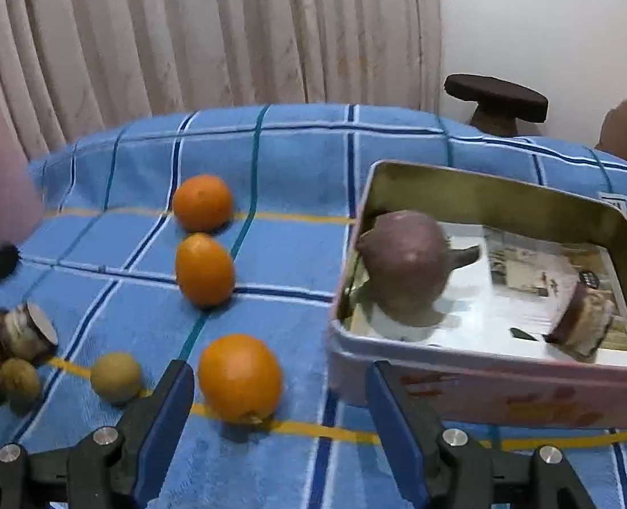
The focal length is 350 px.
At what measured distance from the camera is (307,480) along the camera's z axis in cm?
11.5

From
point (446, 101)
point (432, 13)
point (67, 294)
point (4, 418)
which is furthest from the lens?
point (446, 101)

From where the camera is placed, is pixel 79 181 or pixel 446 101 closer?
pixel 79 181

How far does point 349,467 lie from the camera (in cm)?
12.0

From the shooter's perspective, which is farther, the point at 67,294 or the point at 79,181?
the point at 79,181

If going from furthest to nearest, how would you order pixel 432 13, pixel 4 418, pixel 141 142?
1. pixel 432 13
2. pixel 141 142
3. pixel 4 418

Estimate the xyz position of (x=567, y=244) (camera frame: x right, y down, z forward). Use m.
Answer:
(0.198, -0.011, 0.218)

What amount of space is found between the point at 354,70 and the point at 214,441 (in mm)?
1679

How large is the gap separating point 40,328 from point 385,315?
19.9cm

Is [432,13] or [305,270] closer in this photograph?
[305,270]

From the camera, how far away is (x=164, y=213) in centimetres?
27.9

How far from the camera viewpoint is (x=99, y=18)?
0.659 m

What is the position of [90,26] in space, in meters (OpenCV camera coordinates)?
(-0.589, -0.654, 0.665)

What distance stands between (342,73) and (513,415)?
5.176 feet

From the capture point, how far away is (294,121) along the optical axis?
0.912ft

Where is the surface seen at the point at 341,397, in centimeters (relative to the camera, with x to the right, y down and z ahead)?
(1.3, 6.4, 14.6)

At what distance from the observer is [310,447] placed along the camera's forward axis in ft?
0.418

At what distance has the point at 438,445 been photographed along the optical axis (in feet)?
0.223

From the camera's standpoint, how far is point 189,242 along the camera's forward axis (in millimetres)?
184

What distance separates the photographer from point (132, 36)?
2.404ft

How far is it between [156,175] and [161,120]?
0.070m

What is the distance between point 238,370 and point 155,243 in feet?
0.518

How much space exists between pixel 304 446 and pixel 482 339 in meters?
0.106
